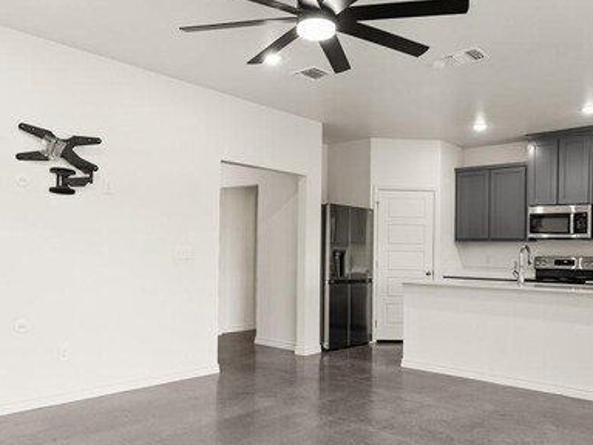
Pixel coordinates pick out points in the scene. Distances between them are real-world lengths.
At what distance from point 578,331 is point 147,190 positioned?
13.0ft

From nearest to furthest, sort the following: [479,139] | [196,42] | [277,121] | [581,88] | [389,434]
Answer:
[389,434], [196,42], [581,88], [277,121], [479,139]

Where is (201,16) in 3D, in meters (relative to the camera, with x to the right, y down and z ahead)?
(-0.64, -1.40, 3.66)

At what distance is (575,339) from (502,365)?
0.72 meters

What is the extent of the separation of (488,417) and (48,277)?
3518 mm

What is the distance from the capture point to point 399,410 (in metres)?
3.86

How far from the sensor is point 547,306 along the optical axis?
444cm

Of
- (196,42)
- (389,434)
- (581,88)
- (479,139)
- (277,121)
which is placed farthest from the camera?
(479,139)

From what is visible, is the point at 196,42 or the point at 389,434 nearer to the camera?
the point at 389,434

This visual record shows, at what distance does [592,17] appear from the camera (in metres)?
3.50

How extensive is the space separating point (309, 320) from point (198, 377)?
1.68 m

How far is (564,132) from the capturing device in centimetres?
642

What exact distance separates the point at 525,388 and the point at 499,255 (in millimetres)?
3125

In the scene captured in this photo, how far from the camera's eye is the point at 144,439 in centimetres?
326

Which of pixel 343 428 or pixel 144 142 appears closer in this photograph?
pixel 343 428

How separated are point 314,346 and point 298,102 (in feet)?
9.36

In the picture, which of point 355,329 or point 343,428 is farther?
point 355,329

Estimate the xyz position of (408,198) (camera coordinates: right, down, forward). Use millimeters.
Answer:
(1590, -326, 7238)

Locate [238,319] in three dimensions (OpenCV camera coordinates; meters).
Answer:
(-0.91, 1.54, 8.11)

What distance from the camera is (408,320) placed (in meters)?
5.46

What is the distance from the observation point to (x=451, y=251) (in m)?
7.50

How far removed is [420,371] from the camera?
5205 millimetres

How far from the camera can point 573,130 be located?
20.8ft
